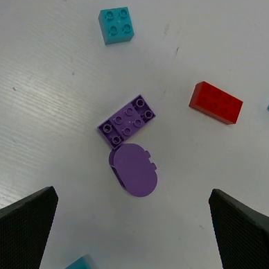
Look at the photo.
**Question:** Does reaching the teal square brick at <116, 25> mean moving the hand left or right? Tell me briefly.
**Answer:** Hmm, left.

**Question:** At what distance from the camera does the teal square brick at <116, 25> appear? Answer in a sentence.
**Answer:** The camera is 29.6 cm from the teal square brick at <116, 25>.

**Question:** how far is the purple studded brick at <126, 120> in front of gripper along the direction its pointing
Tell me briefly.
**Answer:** 14.6 cm ahead.

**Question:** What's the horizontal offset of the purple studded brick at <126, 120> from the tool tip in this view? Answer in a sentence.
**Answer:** It's 1.4 cm to the left.

